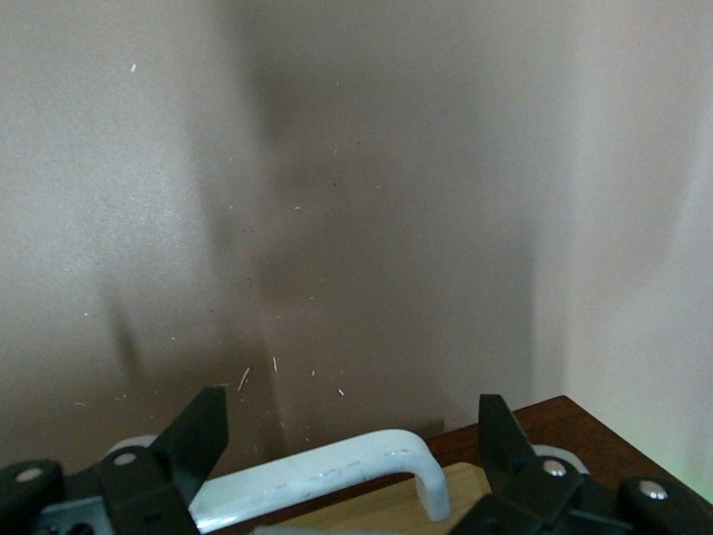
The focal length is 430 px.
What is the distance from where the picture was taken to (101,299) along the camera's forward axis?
0.782ft

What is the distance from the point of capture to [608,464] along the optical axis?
238 millimetres

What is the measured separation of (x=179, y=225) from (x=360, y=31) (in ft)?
0.47

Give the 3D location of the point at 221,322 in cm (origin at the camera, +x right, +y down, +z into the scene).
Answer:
(-8.3, 3.0, 25.9)

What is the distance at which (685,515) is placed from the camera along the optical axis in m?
0.09

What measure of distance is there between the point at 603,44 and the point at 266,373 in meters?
0.29

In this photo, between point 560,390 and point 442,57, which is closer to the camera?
point 442,57

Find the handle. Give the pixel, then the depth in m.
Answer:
(334, 474), 0.130 m

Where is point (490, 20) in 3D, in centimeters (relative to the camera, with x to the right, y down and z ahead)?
(7.4, -14.3, 24.4)

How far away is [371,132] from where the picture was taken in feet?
0.81

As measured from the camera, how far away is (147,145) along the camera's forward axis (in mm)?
221

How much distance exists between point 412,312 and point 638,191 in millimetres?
184

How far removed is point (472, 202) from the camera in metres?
0.28

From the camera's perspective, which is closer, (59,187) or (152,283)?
(59,187)

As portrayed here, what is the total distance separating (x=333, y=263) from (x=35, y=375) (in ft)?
0.59

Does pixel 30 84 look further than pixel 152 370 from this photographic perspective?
No

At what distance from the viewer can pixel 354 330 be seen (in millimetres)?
282

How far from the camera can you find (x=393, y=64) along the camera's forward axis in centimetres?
23.8
